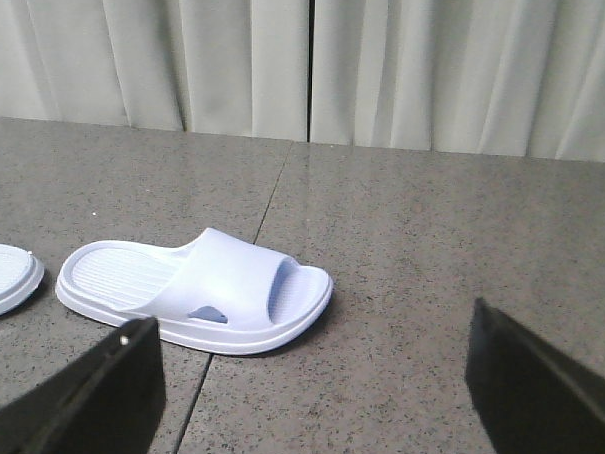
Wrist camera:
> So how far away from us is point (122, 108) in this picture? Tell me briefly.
The distance from the camera to point (122, 108) is 789 mm.
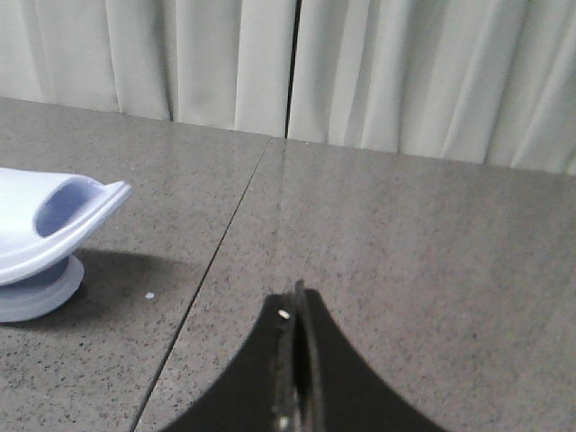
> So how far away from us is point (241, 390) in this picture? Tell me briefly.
The distance from the camera to point (241, 390) is 72 mm.
